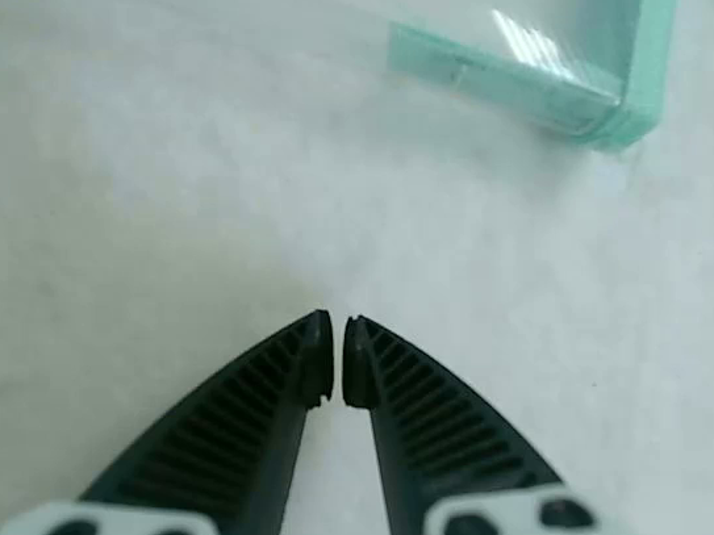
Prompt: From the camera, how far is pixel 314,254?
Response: 178 millimetres

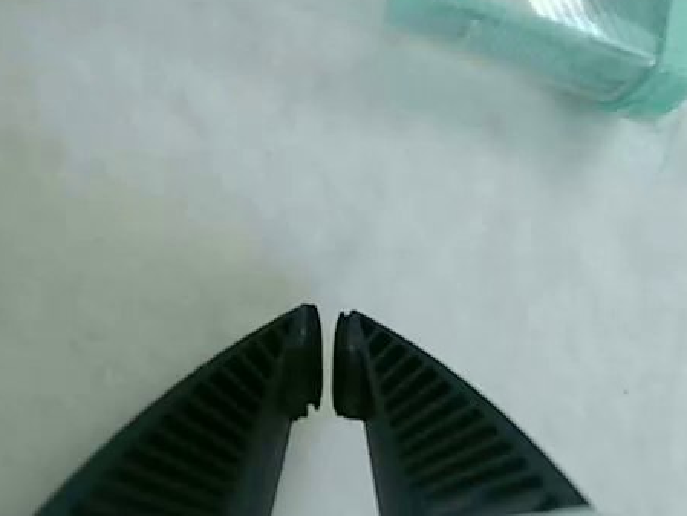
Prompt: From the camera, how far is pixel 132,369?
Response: 169 millimetres

